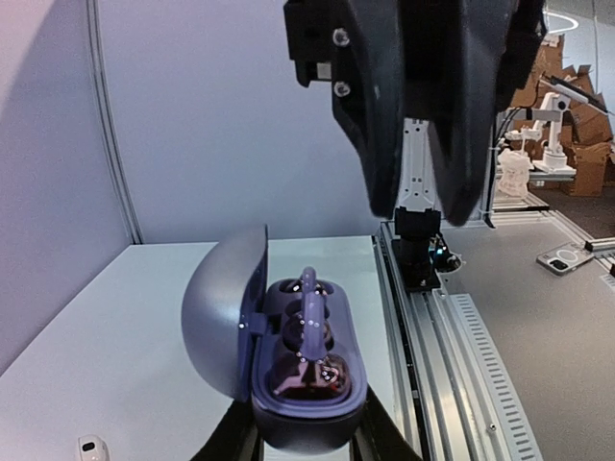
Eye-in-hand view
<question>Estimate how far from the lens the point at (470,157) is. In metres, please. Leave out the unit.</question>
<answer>0.063</answer>
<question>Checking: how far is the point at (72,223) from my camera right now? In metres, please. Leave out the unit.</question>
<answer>0.671</answer>
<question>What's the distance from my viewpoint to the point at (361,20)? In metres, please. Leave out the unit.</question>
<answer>0.071</answer>
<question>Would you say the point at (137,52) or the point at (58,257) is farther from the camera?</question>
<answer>point at (137,52)</answer>
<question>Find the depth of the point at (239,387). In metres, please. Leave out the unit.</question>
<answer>0.066</answer>
